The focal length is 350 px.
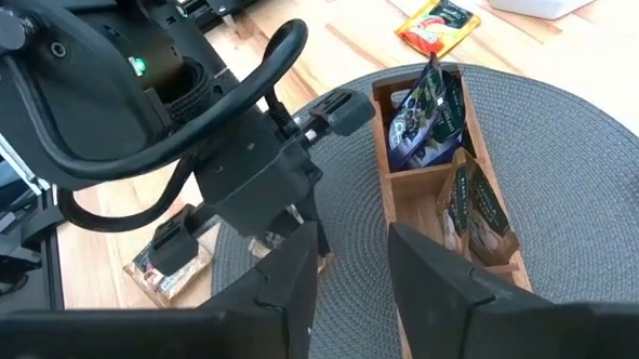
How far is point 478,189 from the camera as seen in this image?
213 millimetres

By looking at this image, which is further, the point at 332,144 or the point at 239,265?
the point at 332,144

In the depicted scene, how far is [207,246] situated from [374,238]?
0.523 ft

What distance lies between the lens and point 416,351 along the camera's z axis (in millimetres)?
84

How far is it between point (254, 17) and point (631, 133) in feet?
1.484

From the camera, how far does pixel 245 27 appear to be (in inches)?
19.33

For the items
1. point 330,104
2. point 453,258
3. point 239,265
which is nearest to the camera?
point 453,258

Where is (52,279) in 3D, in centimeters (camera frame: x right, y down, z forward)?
(-28.1, 10.5, 36.8)

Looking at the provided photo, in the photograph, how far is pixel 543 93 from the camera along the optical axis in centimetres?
31.4

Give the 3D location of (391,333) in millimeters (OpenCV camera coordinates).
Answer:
(53, 113, 255)

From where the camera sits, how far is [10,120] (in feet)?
0.444

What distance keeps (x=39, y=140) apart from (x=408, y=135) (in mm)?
216

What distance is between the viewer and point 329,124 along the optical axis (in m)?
0.227

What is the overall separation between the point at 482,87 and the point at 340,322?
0.832ft

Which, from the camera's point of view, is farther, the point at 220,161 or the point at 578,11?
the point at 578,11

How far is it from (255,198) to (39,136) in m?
0.096

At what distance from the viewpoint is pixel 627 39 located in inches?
12.53

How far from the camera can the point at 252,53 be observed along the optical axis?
0.459m

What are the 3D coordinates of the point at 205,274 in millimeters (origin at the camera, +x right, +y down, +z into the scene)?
(-104, 86, 321)

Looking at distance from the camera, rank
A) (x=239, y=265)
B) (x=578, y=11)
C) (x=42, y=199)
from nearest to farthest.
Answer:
(x=239, y=265)
(x=578, y=11)
(x=42, y=199)

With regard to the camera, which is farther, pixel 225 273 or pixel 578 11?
pixel 578 11

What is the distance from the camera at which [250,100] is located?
0.154m

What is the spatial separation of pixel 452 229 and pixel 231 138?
0.148m
